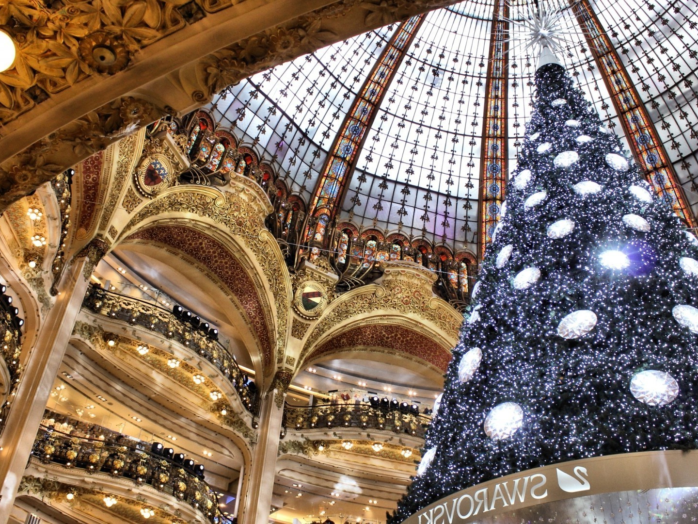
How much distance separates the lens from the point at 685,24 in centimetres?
1876

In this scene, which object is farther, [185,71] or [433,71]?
[433,71]

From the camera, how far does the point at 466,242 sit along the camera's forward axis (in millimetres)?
22479

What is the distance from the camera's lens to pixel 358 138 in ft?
68.9

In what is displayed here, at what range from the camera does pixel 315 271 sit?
782 inches

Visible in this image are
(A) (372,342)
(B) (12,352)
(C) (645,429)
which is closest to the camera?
(C) (645,429)

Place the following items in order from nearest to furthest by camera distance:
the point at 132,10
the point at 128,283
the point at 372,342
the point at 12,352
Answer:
the point at 132,10
the point at 12,352
the point at 128,283
the point at 372,342

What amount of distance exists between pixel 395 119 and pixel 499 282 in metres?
13.5

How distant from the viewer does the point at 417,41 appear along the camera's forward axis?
66.8 feet

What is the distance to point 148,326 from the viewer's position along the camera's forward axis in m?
15.8

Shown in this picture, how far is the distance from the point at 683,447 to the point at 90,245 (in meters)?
12.6

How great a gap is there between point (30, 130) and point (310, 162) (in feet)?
53.2

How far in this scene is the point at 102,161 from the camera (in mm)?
14521

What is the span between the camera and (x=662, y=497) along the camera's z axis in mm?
6892

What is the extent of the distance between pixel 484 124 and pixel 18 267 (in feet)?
49.0

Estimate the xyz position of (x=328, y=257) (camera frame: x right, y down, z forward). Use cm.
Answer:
(-65, -13, 2067)

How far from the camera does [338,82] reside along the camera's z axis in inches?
793

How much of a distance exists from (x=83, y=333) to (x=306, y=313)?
679 cm

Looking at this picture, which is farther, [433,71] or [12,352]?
[433,71]

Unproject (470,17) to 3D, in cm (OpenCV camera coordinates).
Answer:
(383, -768, 2024)

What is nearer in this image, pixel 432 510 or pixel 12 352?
pixel 432 510

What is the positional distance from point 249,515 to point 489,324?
35.3 ft

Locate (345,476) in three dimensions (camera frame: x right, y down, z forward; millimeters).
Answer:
(-116, 6685, 20062)
